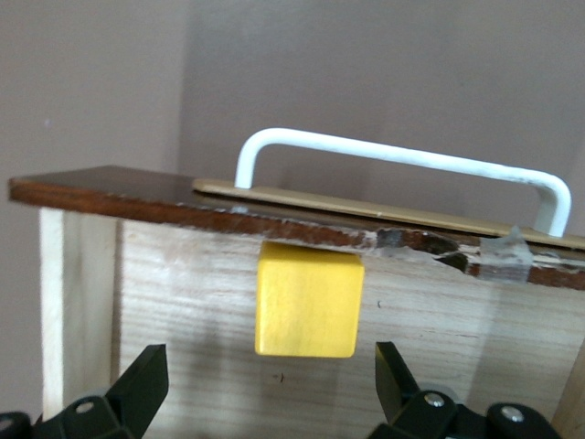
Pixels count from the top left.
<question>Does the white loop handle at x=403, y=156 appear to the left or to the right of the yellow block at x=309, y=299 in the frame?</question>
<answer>right</answer>
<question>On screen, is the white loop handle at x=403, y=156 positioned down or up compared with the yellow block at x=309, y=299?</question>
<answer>up</answer>
